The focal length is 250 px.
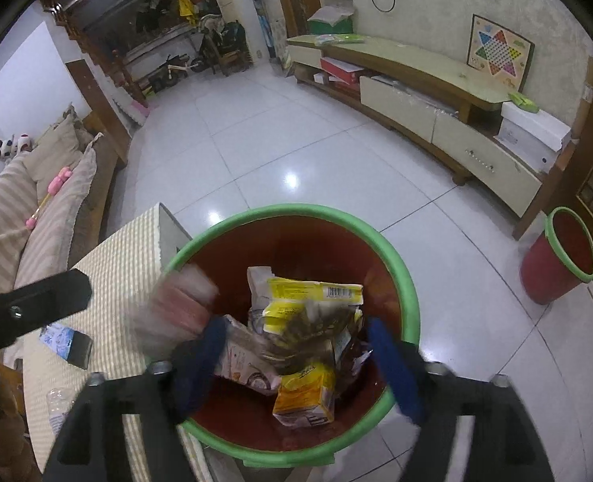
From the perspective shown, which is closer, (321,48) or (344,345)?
(344,345)

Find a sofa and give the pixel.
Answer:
(39, 196)

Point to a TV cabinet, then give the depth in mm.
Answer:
[437,101], 720 mm

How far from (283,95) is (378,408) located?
73.53 inches

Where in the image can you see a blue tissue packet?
(65, 344)

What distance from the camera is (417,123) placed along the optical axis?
2.837 feet

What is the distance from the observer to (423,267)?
66.4cm

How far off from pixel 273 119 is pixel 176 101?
1843 millimetres

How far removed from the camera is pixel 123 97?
190.3 centimetres

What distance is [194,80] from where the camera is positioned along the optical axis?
2.79 meters

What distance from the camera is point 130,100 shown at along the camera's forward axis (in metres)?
2.06

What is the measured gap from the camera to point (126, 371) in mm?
205

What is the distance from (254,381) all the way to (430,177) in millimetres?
947

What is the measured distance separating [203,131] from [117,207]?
770 millimetres

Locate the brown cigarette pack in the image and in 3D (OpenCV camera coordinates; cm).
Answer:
(318, 328), at (2.5, 10.0, 26.8)

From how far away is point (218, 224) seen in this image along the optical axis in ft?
0.84

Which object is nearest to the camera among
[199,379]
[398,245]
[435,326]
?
[199,379]

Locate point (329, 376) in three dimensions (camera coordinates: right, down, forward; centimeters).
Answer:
(3.6, 14.7, 23.6)

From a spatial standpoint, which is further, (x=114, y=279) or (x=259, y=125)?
(x=259, y=125)

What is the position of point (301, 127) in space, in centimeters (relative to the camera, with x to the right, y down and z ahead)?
(2.6, -61.2, 122.3)

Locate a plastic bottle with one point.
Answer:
(57, 404)

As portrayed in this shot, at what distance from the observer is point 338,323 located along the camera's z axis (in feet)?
0.89
